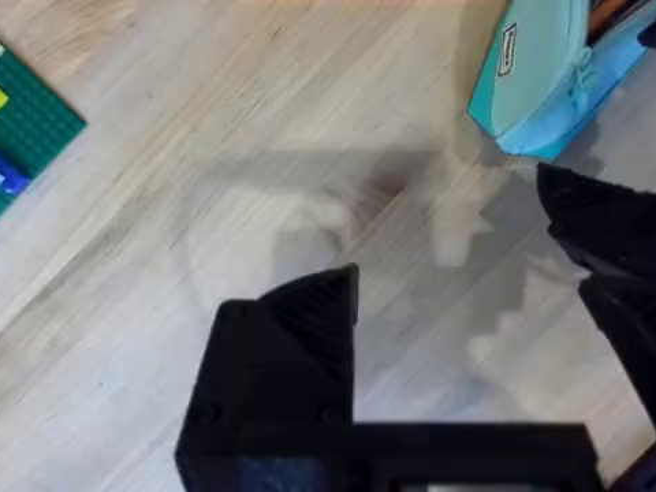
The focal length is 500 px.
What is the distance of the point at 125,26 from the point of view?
0.375m

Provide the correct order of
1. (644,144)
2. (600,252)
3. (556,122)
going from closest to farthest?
(600,252) < (556,122) < (644,144)

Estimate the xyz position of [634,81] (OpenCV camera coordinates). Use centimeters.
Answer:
(23.6, -12.7, 37.0)

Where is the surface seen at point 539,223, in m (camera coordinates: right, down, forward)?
(0.163, -0.017, 0.376)

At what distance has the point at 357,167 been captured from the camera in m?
0.376

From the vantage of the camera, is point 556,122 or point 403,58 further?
point 403,58

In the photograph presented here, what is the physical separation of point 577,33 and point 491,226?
14.7 centimetres

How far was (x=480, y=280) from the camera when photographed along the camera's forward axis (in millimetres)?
378

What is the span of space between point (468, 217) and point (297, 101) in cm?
15.6

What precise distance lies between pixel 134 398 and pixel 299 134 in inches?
9.25

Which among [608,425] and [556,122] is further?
[608,425]

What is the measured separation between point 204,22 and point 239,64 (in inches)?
1.55

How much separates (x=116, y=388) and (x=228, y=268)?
12.4 cm

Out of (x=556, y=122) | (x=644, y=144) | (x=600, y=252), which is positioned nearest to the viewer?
(x=600, y=252)

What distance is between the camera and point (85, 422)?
1.271 ft

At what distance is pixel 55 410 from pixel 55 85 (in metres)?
0.241

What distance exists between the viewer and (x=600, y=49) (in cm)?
28.1

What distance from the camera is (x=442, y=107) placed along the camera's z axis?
37.3 centimetres

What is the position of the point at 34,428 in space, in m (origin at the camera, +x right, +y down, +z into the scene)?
(-0.220, 0.137, 0.388)

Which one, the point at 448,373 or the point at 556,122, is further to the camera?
the point at 448,373

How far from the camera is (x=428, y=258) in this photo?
14.89 inches

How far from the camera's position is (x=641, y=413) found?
38.1 centimetres

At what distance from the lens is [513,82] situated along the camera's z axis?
1.061ft
